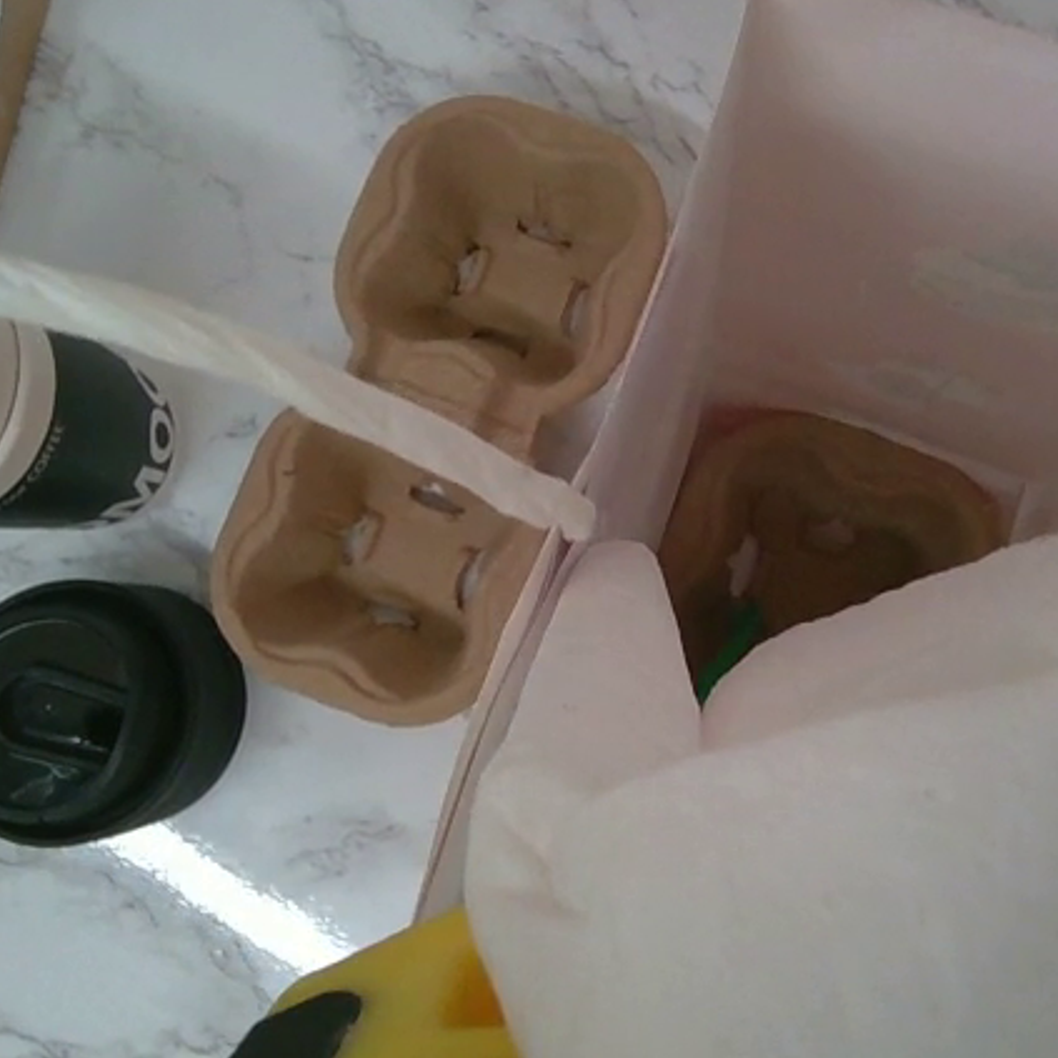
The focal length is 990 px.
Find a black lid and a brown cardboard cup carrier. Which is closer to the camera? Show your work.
Black lid: pixel (91, 696), depth ≈ 31.9 cm
Brown cardboard cup carrier: pixel (503, 246), depth ≈ 37.5 cm
Compare the depths: 31.9 < 37.5
Closer to the camera: black lid
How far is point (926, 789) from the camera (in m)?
0.061
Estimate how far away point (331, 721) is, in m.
0.364
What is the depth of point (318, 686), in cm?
31.9
